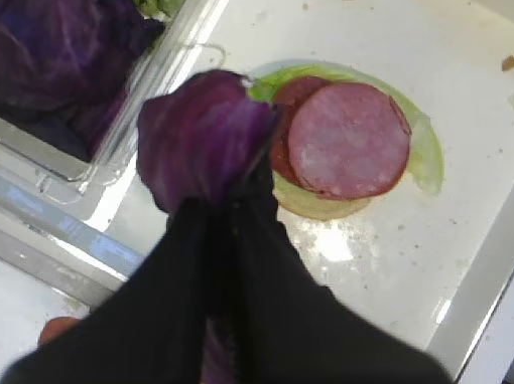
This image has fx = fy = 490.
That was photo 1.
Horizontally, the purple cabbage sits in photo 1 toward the left.
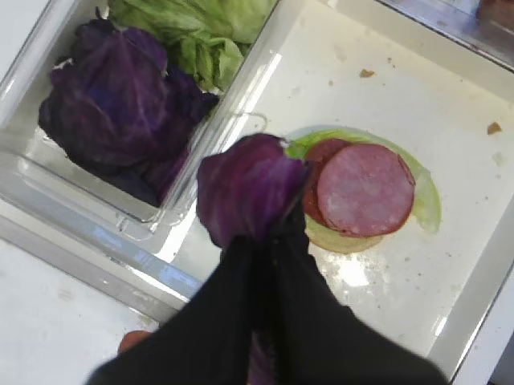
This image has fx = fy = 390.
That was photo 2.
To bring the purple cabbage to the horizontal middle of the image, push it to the right.
